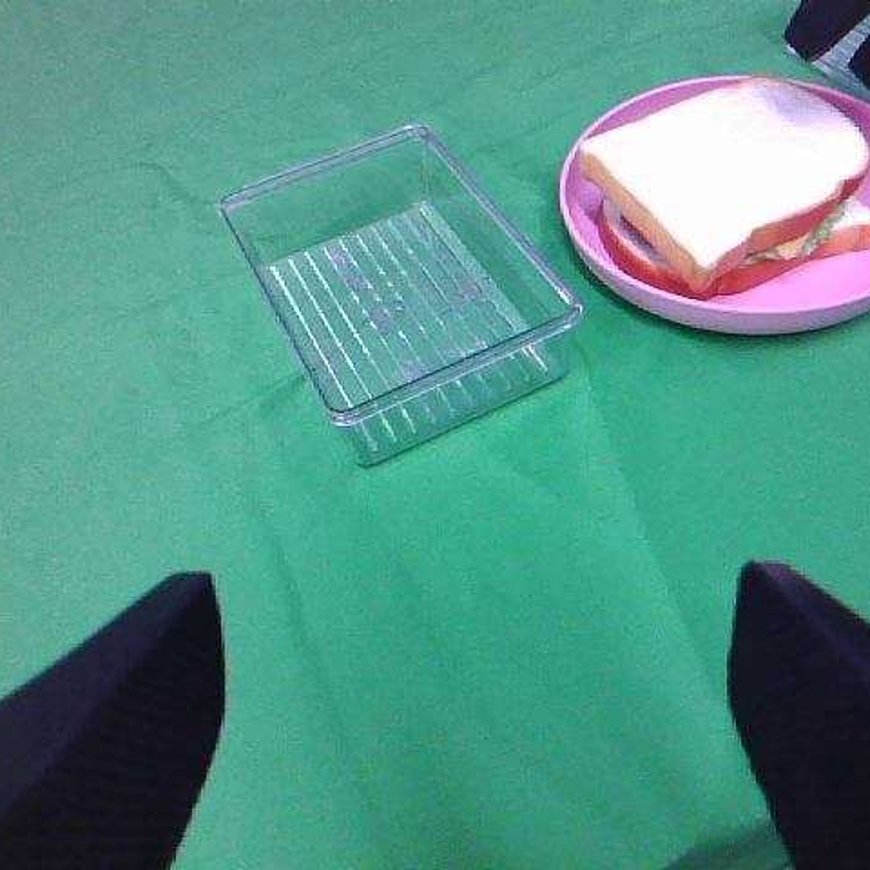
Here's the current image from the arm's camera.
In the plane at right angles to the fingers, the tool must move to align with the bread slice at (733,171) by 14.6 centimetres right and 1.3 centimetres up.
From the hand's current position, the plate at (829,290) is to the right.
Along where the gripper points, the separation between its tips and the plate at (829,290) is 36.7 centimetres.
